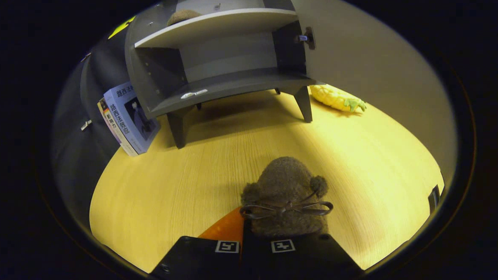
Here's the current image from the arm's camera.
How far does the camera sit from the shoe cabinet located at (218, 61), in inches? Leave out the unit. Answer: 16.9
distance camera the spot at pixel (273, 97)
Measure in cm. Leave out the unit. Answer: 47.6
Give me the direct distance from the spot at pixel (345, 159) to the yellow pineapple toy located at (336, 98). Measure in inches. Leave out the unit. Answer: 8.5
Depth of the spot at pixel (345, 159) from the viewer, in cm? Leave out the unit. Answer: 20.7
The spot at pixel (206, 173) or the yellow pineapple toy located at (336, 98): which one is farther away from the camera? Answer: yellow pineapple toy located at (336, 98)
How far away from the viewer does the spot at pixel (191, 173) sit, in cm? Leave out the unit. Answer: 24.5
